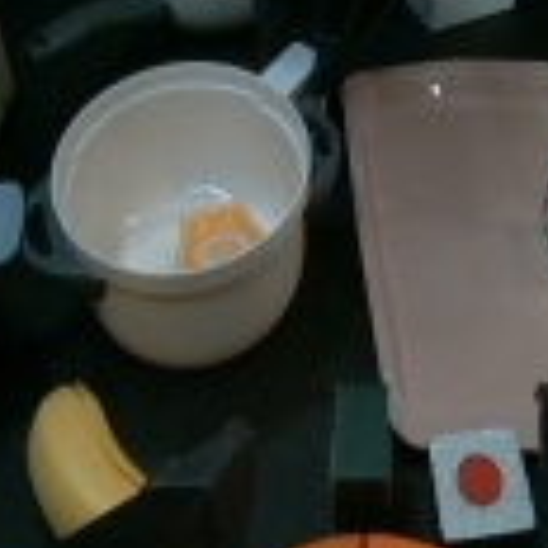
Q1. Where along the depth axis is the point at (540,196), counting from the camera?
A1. 45.6cm

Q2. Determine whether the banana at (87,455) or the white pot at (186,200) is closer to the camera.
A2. the banana

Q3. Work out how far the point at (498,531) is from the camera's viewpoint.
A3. 31.1cm

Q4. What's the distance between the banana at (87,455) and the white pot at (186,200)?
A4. 15.5cm

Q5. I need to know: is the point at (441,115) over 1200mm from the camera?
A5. nope

